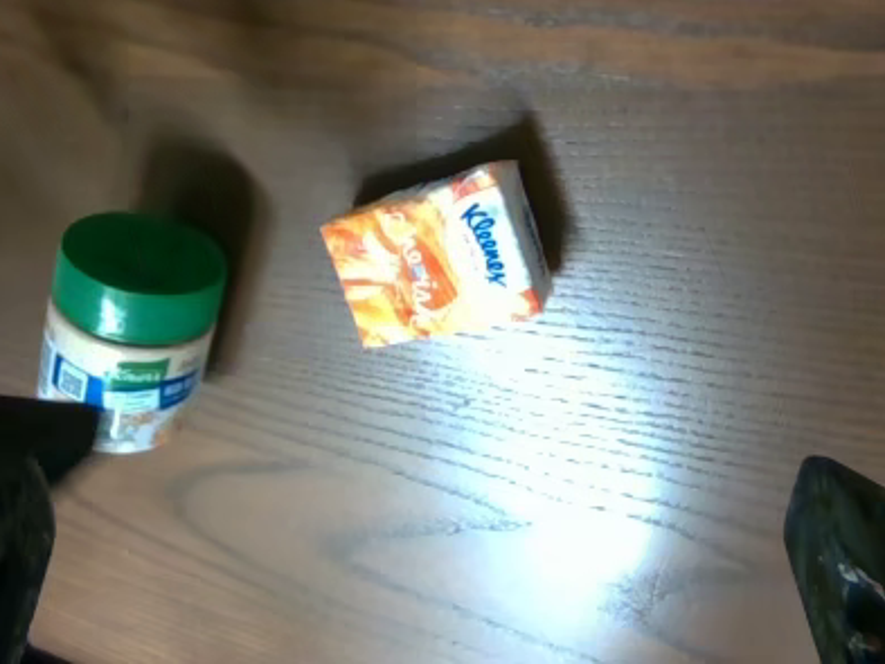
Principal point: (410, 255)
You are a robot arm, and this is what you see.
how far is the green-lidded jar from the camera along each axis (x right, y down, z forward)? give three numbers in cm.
(-10.4, 1.0, 27.9)

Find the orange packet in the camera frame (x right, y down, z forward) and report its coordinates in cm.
(0.8, -0.1, 25.0)

